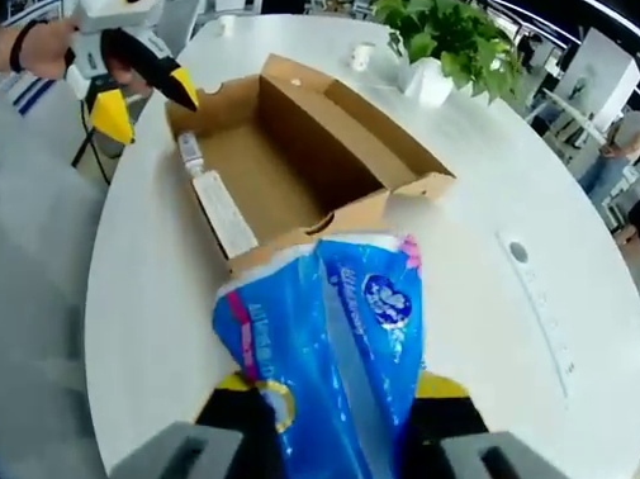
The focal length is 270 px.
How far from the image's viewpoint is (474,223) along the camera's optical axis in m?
0.358

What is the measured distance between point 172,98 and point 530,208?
23.79 inches

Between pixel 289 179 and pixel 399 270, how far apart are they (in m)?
0.279

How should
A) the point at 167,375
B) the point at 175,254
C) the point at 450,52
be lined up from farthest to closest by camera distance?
the point at 450,52, the point at 175,254, the point at 167,375

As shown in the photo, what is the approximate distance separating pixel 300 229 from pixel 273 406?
14.2 cm

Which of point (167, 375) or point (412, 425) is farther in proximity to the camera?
point (167, 375)

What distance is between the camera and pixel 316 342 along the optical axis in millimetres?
78

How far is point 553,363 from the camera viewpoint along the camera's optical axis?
0.238 m

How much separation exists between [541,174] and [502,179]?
0.222m

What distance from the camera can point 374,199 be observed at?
0.748 ft

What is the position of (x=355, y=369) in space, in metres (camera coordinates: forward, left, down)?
(0.073, -0.010, 0.039)

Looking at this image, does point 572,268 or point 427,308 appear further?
point 572,268

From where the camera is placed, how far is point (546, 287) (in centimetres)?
31.0

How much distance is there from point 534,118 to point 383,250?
4148mm

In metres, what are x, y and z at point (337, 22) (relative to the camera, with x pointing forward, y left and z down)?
(1.103, -0.066, -1.189)

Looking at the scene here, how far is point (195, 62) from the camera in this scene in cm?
59.5

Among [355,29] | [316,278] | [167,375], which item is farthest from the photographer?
[355,29]

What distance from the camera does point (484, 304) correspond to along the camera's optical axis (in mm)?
282

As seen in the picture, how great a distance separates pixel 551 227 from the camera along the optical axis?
0.394 m

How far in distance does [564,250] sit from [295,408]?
571 mm

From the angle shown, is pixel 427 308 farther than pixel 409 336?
Yes

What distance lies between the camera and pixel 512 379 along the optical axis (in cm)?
22.7

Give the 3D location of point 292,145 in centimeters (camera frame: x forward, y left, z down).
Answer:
(35.6, 4.0, -13.1)
